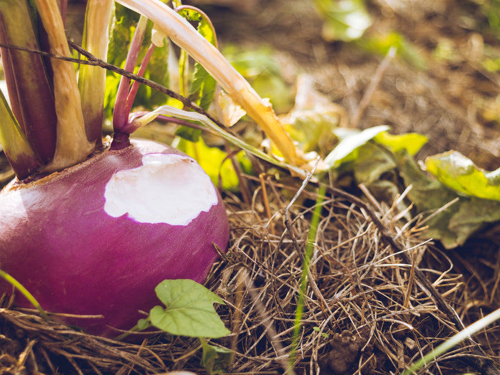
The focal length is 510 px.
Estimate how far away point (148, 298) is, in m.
0.214
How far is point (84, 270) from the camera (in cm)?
20.5
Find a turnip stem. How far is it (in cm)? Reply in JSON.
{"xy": [126, 82], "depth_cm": 22.9}
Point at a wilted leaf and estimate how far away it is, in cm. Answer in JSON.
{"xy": [446, 206], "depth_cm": 27.6}
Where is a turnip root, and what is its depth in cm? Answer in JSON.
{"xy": [107, 234], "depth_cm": 20.7}
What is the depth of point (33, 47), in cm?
20.9
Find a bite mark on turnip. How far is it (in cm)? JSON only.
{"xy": [161, 190], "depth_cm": 22.2}
